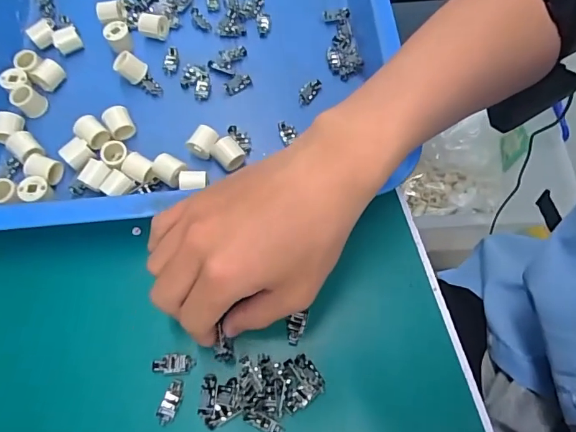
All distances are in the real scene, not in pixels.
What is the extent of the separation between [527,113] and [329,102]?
16.0 centimetres

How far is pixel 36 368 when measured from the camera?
1.018 feet

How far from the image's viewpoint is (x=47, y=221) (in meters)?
0.30

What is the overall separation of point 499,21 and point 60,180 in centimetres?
32.9

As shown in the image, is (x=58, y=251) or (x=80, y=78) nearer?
(x=58, y=251)

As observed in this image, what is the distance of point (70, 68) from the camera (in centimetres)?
39.4

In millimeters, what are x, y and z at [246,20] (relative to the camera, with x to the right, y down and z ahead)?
(-36, -172, 406)

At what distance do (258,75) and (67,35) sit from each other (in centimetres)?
16.0

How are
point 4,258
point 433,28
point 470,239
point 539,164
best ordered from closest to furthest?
point 433,28 < point 4,258 < point 539,164 < point 470,239

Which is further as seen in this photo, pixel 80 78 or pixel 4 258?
pixel 80 78

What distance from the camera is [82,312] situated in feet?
1.08

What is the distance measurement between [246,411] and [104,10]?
0.34 meters

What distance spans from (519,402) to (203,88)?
0.37 m

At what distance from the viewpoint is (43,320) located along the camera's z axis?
323 mm

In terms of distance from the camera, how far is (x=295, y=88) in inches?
14.93

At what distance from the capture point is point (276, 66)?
15.32 inches

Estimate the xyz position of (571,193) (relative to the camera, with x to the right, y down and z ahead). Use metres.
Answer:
(0.490, -0.039, 0.775)

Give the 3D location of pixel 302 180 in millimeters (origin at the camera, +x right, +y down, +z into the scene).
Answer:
(8, -19, 246)

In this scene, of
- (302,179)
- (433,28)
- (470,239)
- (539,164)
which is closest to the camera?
(302,179)

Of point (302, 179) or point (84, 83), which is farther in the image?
point (84, 83)

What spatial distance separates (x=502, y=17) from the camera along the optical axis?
0.957ft

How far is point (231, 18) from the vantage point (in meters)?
0.41

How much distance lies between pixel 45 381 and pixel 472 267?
428mm
